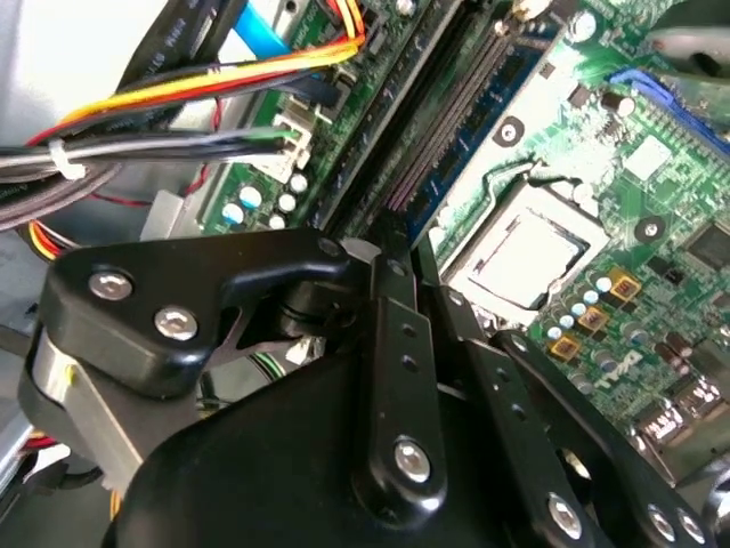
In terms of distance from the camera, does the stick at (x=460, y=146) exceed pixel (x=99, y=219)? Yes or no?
No.

